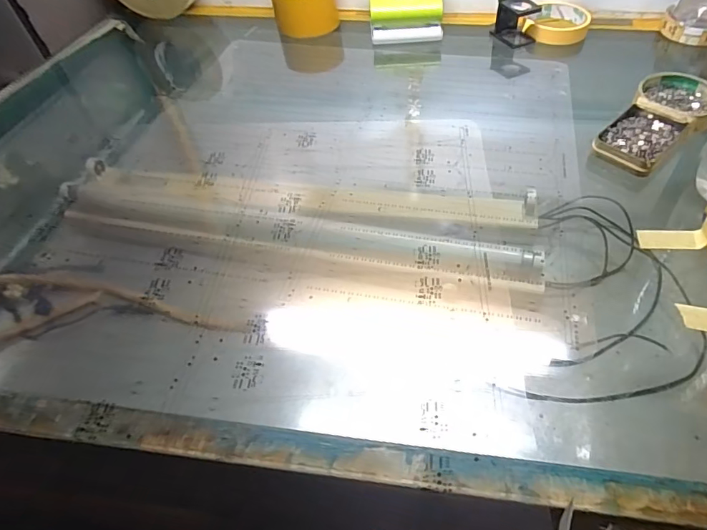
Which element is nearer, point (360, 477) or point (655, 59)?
point (360, 477)

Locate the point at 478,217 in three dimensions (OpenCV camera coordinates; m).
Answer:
(0.110, -0.042, 0.382)

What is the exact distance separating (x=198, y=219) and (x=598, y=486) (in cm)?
36.5

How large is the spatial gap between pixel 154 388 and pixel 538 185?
0.351 metres

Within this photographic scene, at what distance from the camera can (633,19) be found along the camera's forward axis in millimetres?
589

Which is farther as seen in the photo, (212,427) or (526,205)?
(526,205)

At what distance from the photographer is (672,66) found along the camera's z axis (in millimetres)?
568

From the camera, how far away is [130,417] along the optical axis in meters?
0.316

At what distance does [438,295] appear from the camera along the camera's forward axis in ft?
1.113

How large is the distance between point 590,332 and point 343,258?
12.41 inches

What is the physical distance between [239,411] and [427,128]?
32.6 centimetres

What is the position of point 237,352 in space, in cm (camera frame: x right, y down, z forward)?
(-7.8, 6.0, 33.1)

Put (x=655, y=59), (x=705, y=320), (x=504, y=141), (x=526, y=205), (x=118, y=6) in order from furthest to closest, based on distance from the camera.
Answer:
1. (x=118, y=6)
2. (x=655, y=59)
3. (x=504, y=141)
4. (x=526, y=205)
5. (x=705, y=320)

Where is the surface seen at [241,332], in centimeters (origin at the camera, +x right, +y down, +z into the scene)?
(-7.8, 4.7, 34.1)

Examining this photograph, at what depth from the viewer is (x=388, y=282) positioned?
35.3cm

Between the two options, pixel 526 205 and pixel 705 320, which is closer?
pixel 705 320

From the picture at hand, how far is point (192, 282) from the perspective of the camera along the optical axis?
1.227ft

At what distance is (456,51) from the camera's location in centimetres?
62.5

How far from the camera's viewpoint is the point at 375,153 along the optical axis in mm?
453

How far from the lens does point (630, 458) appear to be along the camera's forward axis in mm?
398

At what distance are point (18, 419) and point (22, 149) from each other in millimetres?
490

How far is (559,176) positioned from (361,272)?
215 mm

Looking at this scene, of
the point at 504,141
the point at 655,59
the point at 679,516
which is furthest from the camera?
the point at 655,59
